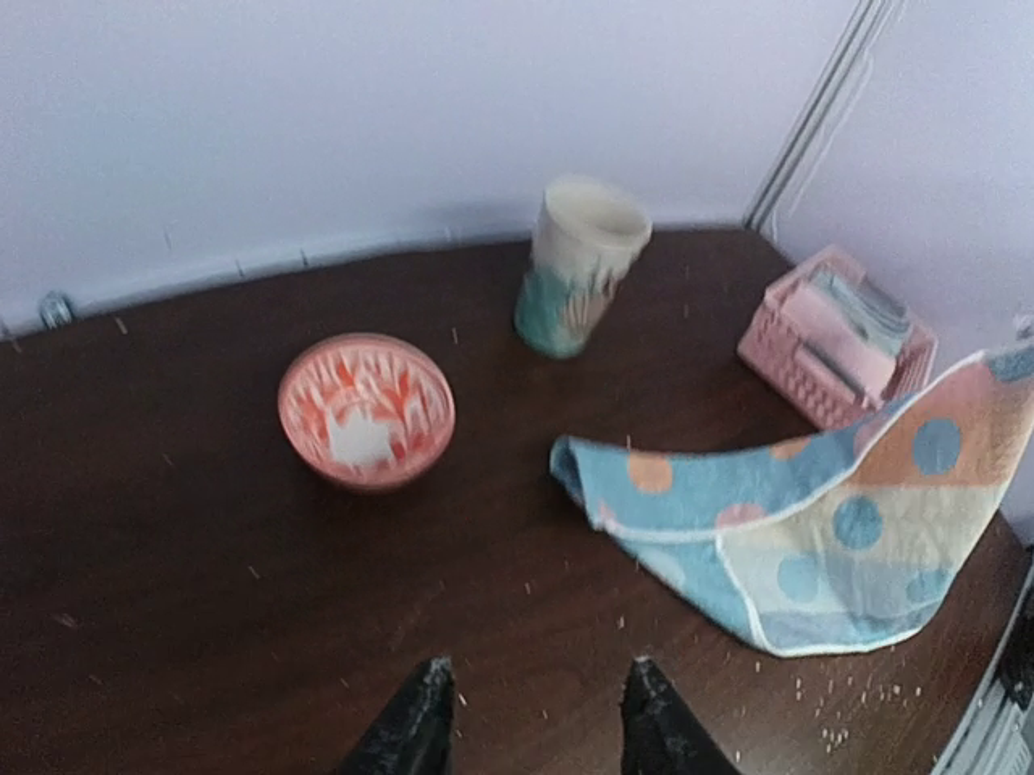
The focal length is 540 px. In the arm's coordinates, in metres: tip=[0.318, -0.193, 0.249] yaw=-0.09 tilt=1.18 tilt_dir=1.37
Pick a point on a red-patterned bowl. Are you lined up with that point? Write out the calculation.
Red-patterned bowl: pixel (367, 410)
Where the gripper would land if lowered vertically: (428, 762)
Error right in the picture ≈ -0.071 m
Error up in the picture ≈ 0.232 m
Picture right, in the arm's axes = (cos(yaw), sin(yaw)) = (cos(-0.09), sin(-0.09)) = (0.996, -0.090)
Picture up, in the arm's axes = (-sin(yaw), cos(yaw)) = (0.090, 0.996)
Move = error right × picture right + error up × picture up = -0.071 × (0.996, -0.090) + 0.232 × (0.090, 0.996) = (-0.050, 0.237) m
New position = tip + move = (0.318, -0.193) + (-0.050, 0.237) = (0.268, 0.044) m
Distance to move = √((-0.050)² + 0.237²) = 0.242 m
Lined up (within 0.02 m)? 0.242 ≥ 0.02, so no
